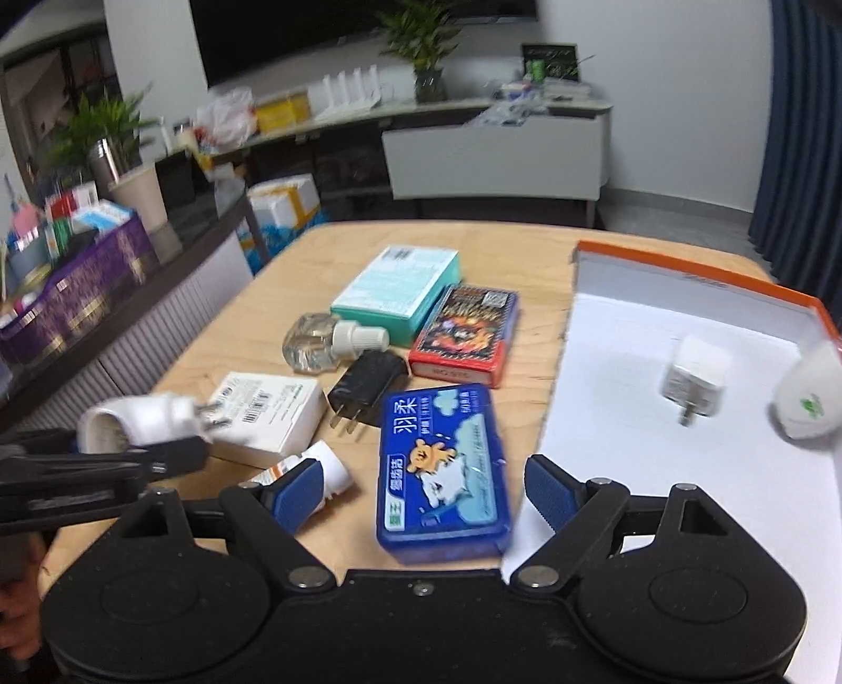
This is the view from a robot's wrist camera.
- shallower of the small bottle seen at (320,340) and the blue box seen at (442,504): blue box
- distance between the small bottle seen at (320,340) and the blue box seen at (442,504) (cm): 15.8
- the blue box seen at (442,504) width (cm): 5.8
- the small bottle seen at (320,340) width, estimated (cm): 3.7
